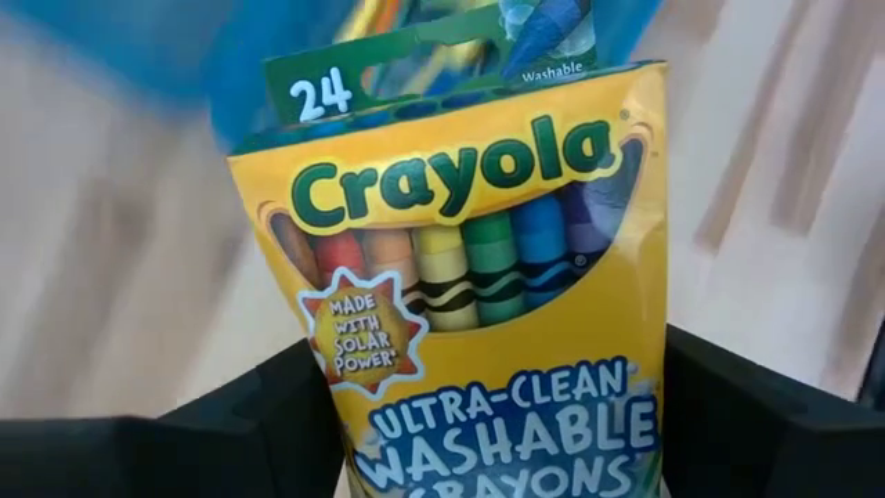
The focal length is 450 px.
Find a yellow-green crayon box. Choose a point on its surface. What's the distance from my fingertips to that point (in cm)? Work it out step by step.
Where the fingertips would meet: pixel (488, 332), depth ~ 11.0 cm
Yellow-green crayon box: pixel (477, 302), depth ~ 7.2 cm
Ahead = object depth - fingertip depth = 7.2 - 11.0 = -3.8 cm
Right of the fingertips ~ -0.5 cm
Down from the fingertips ~ -1.1 cm
Distance = sqrt(ahead**2 + right**2 + down**2) = sqrt((-3.8)**2 + (-0.5)**2 + (-1.1)**2) = 4.0 cm
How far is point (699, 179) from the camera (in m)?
0.233
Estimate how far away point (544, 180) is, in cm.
6.8
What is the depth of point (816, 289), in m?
0.236
